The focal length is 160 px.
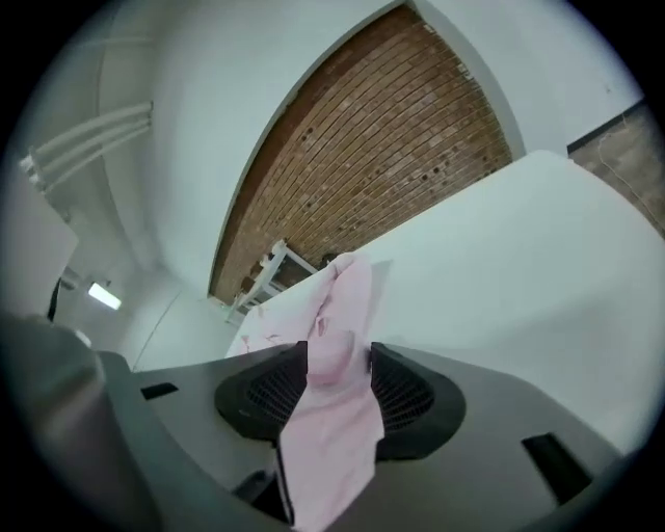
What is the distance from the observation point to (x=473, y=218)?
5.60 inches

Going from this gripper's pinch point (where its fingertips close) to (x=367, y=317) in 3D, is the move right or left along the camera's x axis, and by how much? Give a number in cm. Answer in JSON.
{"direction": "right", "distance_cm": 4.3}

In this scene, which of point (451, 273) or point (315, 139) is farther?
point (315, 139)

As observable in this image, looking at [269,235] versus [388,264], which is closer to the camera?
[388,264]

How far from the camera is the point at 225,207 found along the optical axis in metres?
1.265

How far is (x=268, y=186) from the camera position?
119.5 centimetres

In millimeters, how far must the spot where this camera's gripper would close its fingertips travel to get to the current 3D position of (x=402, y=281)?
117

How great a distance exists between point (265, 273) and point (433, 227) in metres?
1.490

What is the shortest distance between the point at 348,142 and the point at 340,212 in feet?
1.773

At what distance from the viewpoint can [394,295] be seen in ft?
0.571

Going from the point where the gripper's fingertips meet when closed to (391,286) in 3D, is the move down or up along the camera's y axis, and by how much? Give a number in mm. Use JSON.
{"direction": "up", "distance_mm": 32}

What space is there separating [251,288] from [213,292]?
2.731 metres

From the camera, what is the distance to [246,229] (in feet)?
5.234

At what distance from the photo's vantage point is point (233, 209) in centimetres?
142.2

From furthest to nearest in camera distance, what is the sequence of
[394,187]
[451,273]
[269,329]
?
[394,187], [269,329], [451,273]

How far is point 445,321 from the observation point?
0.376ft

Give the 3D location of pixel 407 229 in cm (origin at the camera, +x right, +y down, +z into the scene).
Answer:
(11.1, -6.2, 22.8)

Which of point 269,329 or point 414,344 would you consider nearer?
point 414,344

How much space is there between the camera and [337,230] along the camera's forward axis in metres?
1.403

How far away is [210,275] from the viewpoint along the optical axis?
7.796ft

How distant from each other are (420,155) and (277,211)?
124.3 cm

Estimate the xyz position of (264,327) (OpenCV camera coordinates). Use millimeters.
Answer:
(-210, 173, 419)

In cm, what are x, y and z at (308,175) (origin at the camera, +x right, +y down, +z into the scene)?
(-21.5, -71.9, 108.4)

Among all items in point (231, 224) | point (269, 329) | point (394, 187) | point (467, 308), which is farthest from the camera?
point (231, 224)

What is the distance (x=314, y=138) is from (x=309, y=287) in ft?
3.498

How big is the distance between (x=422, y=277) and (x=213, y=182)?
1687 mm

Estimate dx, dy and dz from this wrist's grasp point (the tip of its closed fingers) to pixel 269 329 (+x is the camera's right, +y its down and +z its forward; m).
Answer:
(-0.167, 0.107, 0.270)
